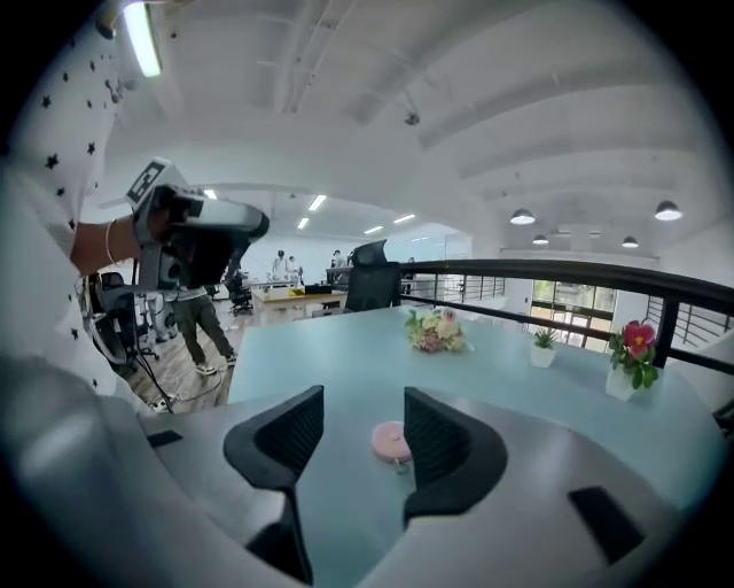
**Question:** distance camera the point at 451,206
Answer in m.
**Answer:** 3.83 m.

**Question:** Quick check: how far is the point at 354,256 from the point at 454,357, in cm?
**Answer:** 100 cm.

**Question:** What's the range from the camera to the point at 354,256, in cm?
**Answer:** 121 cm.

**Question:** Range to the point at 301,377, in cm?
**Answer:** 30 cm.

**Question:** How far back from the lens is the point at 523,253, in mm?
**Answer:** 5145 mm.

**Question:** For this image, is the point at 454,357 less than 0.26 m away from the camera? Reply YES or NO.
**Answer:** NO.

